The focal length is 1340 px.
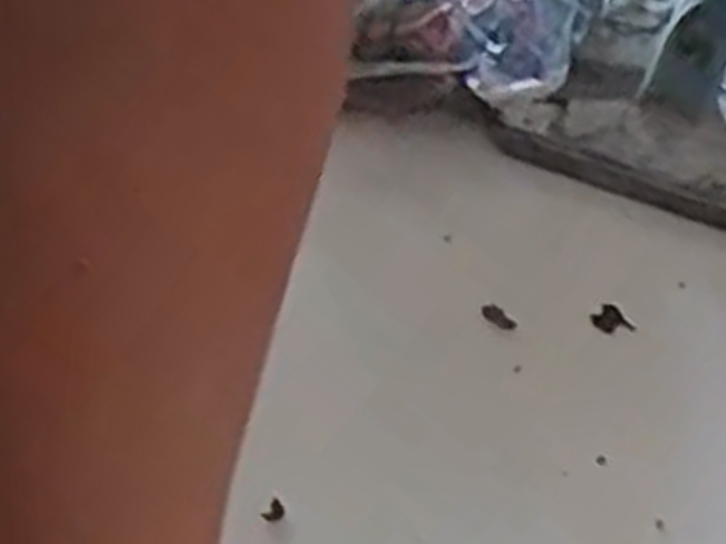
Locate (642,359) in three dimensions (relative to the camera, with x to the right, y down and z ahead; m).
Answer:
(0.109, 0.034, 0.514)

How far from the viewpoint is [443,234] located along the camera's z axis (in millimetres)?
565

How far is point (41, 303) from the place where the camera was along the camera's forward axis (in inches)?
10.27

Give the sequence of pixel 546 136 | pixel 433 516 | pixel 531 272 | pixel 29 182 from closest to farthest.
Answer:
pixel 29 182
pixel 433 516
pixel 531 272
pixel 546 136

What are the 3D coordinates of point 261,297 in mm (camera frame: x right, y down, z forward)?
(-21, 5, 283)

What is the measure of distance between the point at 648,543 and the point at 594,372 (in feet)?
0.275

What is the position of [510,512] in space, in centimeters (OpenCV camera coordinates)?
(5.0, 8.2, 45.0)

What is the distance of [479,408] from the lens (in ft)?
1.598

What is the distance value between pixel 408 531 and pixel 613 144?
0.238 metres

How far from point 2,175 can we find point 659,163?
1.280 ft

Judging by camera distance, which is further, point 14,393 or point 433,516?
point 433,516

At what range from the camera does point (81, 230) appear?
0.259 meters

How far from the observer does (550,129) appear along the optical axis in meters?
0.608

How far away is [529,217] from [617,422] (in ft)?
0.387

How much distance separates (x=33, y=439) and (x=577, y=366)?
0.287 m

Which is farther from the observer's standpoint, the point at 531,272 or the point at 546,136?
the point at 546,136

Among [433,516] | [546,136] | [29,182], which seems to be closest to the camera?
[29,182]

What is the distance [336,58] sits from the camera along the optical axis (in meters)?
0.286

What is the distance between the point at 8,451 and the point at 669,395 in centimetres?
30.2

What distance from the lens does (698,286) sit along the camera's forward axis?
54.6cm

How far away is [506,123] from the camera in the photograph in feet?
1.991

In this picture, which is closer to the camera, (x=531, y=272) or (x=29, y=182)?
(x=29, y=182)

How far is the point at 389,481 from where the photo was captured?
1.488ft
